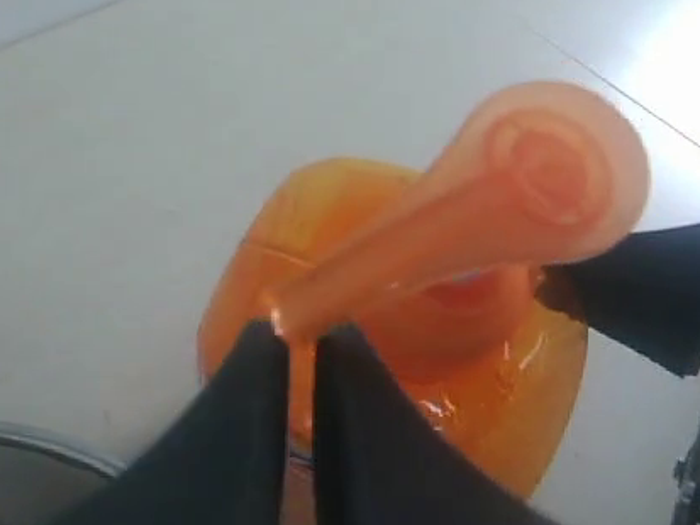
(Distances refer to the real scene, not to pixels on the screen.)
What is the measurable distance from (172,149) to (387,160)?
13.5 centimetres

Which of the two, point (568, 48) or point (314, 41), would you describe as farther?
point (568, 48)

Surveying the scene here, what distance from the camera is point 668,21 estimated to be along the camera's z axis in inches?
28.82

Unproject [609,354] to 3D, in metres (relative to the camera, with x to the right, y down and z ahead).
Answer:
(0.144, 0.051, 0.480)

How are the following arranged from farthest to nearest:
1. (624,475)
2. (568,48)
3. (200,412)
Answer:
1. (568,48)
2. (624,475)
3. (200,412)

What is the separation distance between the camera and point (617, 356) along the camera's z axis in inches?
18.94

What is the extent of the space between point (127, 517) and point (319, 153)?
0.448 meters

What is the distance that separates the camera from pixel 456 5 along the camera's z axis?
652 millimetres

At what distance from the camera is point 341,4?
2.001 feet

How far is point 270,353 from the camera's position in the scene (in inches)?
4.03

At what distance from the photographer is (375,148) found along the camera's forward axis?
52.5 cm

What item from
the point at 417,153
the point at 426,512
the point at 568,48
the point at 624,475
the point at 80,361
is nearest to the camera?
the point at 426,512

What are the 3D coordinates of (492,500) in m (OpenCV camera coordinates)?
(0.012, 0.019, 0.071)

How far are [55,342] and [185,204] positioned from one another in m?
0.109

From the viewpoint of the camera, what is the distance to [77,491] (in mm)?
286

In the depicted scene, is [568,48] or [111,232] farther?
[568,48]

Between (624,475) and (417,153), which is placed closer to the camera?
(624,475)

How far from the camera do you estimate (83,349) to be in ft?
1.260

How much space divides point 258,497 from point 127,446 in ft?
1.015

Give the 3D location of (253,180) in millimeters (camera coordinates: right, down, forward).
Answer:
(-56, -48, 478)

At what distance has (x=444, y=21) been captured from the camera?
63.4 centimetres

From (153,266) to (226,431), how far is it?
350 millimetres

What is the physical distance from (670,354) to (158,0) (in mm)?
444
